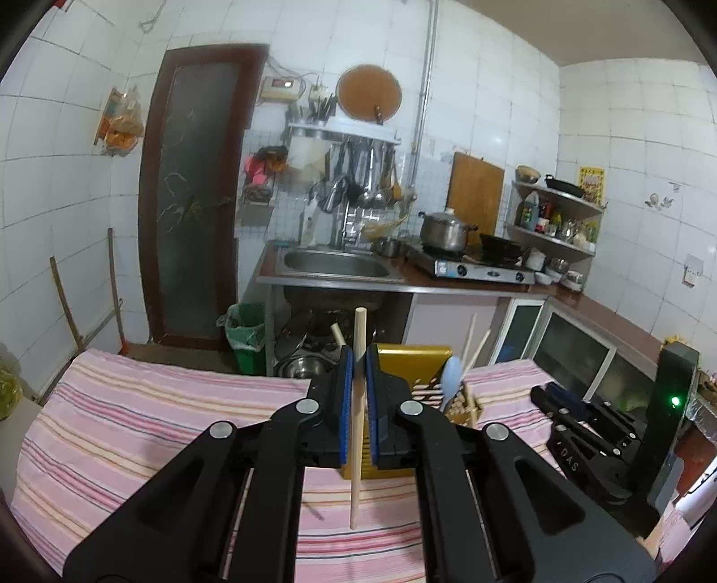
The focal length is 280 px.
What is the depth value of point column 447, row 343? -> Around 1321 millimeters.
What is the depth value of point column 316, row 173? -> Around 1278 millimeters.
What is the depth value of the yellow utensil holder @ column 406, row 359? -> Around 321 millimeters.
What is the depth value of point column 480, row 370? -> Around 559 millimeters.
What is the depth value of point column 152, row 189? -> Around 1179 millimeters.
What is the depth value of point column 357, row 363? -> Around 119 millimeters.
